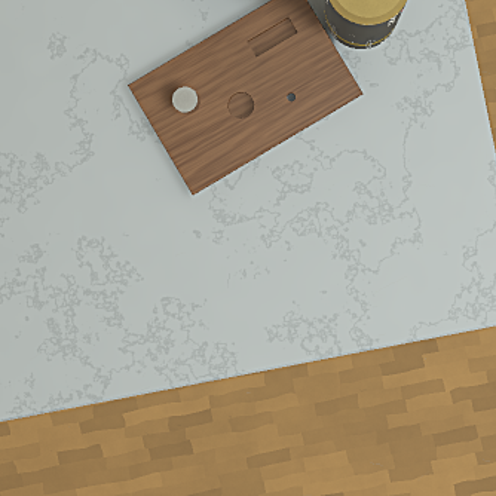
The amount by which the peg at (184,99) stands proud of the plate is 2 centimetres.
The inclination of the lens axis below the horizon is 86°.
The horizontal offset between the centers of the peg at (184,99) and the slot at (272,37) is 8 centimetres.
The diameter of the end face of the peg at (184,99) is 2 centimetres.
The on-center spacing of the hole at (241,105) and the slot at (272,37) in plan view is 5 centimetres.
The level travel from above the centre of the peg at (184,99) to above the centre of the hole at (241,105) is 4 centimetres.
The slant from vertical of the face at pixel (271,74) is 90°.
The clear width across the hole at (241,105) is 2 centimetres.
